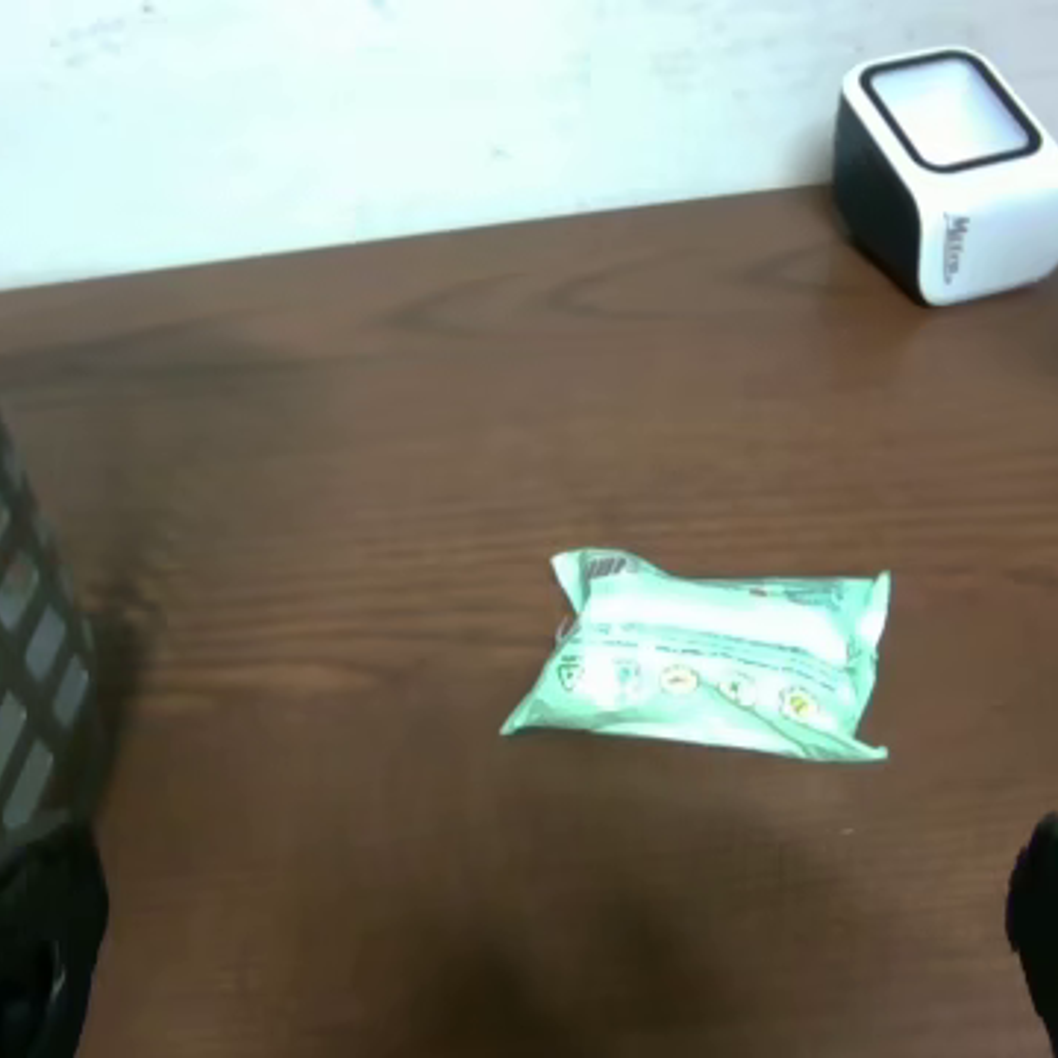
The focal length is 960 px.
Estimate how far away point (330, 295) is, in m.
0.554
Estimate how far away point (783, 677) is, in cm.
31.6
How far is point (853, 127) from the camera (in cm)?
49.2
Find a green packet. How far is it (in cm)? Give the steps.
Position in the image: (715, 662)
Edges: (558, 641), (874, 669)
Size in the image = sqrt((874 - 558)^2 + (669 - 641)^2) = 317 px
Real size: about 10.9 cm
Depth = focal length * real size / size in the image = 960 * 10.9 / 317 = 33.0 cm
